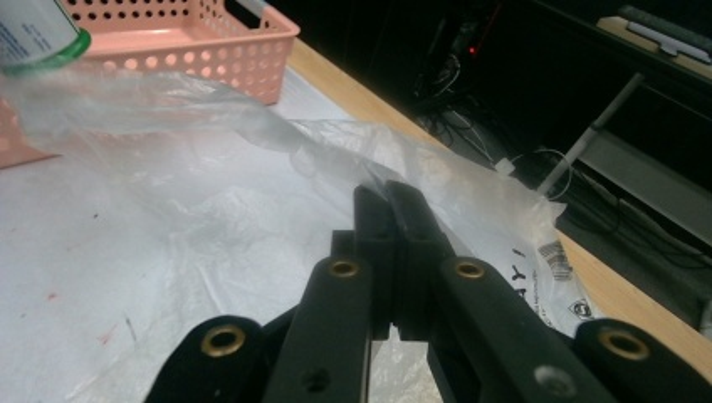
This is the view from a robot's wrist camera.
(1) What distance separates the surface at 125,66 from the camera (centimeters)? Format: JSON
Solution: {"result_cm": 26.9}
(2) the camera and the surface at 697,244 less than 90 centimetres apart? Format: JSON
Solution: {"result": false}
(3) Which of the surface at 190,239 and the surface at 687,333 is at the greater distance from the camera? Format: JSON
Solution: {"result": "surface at 687,333"}
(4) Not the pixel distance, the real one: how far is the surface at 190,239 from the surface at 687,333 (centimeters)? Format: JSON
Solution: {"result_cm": 45.1}
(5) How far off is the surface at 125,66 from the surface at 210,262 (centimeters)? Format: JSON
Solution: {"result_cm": 16.0}
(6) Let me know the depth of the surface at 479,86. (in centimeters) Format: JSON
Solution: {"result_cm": 187.3}
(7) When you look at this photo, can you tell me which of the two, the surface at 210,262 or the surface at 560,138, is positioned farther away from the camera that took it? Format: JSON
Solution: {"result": "surface at 560,138"}
